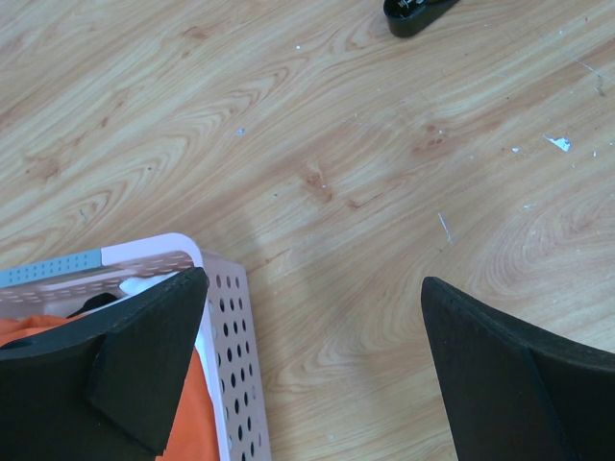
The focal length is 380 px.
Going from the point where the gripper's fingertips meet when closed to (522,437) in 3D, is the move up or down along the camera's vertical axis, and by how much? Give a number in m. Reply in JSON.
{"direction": "down", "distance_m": 0.023}

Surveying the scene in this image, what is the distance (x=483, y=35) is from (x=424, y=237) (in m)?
0.155

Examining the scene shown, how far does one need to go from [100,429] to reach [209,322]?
0.420 feet

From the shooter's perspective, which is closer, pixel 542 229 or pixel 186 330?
pixel 186 330

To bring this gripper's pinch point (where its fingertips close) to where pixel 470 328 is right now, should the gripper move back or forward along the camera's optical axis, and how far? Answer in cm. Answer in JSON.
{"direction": "back", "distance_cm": 4.8}

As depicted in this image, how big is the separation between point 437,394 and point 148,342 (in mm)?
207

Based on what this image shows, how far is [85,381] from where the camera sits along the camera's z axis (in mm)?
73

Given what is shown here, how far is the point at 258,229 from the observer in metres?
0.290

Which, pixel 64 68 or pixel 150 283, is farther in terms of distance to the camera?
pixel 64 68

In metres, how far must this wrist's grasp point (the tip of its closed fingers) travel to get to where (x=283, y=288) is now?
0.133

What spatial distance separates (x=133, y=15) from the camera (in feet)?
1.142

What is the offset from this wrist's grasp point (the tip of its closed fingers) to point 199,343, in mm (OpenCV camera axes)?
(-62, 42, 56)

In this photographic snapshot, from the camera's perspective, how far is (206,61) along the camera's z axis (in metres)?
0.322

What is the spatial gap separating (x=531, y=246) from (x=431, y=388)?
0.114 m

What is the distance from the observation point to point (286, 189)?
0.289 meters

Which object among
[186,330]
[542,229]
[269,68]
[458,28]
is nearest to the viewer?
[186,330]

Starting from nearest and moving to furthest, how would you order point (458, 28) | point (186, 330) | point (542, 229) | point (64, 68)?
1. point (186, 330)
2. point (542, 229)
3. point (458, 28)
4. point (64, 68)

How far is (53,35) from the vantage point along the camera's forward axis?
0.368 m

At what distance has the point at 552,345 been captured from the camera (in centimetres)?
8.1

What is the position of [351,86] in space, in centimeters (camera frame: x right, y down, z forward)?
(2.9, -11.3, 28.8)

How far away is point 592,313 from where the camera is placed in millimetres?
231

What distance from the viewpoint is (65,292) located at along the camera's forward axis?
27.7 cm

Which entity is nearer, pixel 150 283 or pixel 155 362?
pixel 155 362

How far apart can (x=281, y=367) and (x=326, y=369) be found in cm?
3.3

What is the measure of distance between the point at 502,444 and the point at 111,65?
0.404 meters

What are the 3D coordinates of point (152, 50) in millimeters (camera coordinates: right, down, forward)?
(-146, -167, 337)

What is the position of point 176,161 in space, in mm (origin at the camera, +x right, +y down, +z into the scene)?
(-116, -61, 316)
